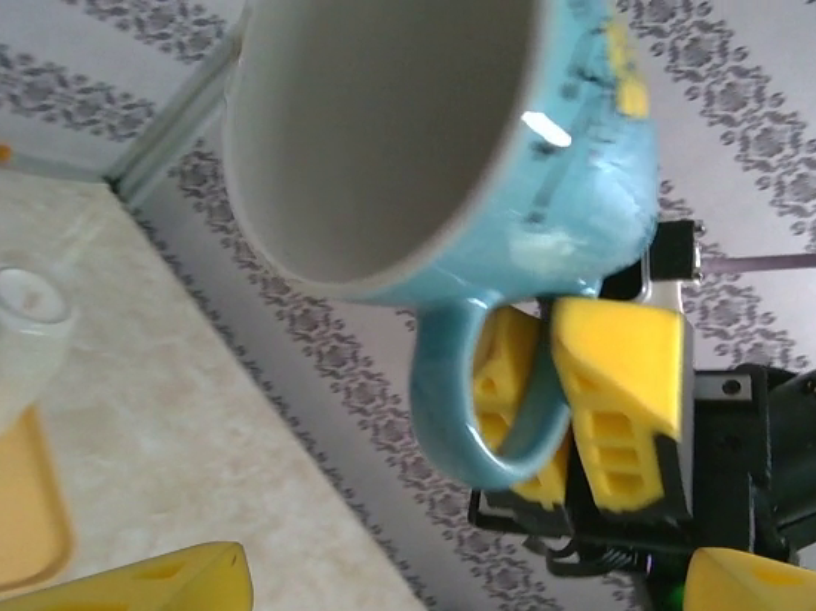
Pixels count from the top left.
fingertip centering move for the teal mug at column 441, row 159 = Left 1 cm / up 6 cm.
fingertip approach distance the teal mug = 6 cm.
